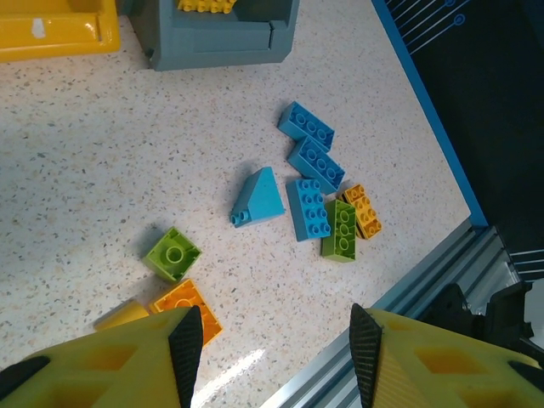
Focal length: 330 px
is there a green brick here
Yep.
